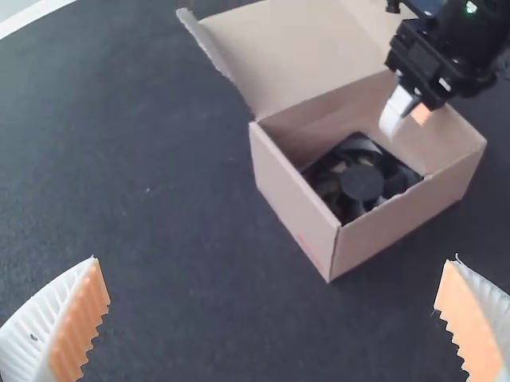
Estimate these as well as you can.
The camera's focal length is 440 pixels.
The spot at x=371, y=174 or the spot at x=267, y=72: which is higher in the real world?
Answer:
spot at x=267, y=72
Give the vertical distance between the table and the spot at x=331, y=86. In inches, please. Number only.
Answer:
3.6
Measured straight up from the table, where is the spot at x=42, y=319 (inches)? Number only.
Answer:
10.1
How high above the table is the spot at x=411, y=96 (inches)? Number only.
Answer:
5.1
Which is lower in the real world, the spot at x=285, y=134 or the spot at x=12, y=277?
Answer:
spot at x=12, y=277
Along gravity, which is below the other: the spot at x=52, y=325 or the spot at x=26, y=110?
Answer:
spot at x=26, y=110
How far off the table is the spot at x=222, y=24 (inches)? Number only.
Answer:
5.1
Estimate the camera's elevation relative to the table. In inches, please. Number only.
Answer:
13.7
